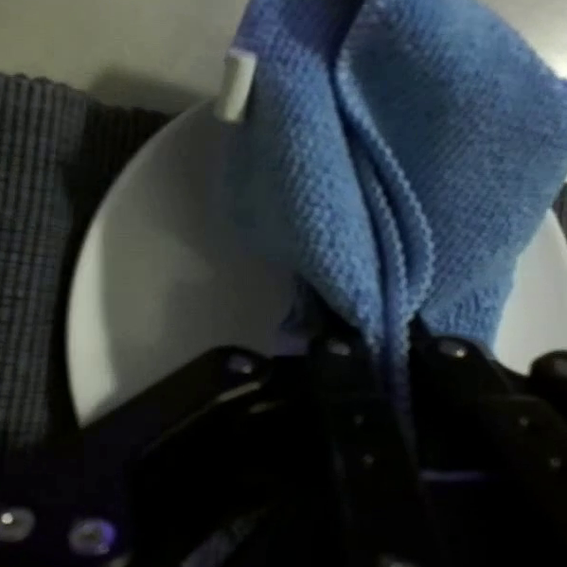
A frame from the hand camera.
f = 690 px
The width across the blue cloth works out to 80 mm.
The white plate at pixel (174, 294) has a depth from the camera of 173 mm.
